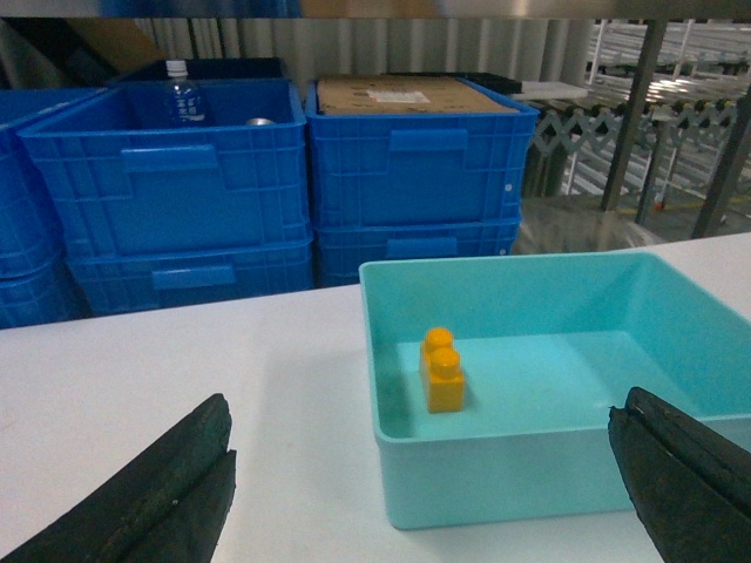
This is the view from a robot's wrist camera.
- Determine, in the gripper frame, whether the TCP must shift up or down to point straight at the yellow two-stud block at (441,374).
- Down
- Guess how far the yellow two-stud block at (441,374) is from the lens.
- About 42.7 centimetres
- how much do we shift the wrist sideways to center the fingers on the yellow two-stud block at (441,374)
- Right by 4.0 centimetres
